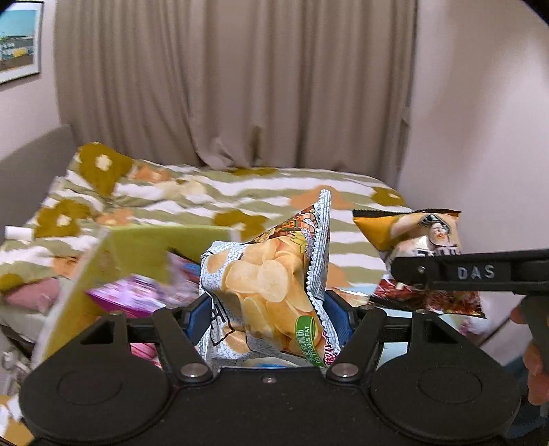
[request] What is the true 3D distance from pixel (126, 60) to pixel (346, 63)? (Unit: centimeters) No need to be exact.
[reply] Roughly 123 centimeters.
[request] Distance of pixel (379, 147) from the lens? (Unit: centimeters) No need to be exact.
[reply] It's 141 centimeters away.
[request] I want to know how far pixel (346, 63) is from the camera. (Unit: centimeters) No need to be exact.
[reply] 110 centimeters, roughly.
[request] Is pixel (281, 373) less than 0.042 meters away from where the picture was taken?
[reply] No
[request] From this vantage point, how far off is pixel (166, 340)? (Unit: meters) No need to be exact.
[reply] 0.08 meters, roughly.
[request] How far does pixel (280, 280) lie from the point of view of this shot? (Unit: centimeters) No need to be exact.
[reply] 12 centimeters, roughly.
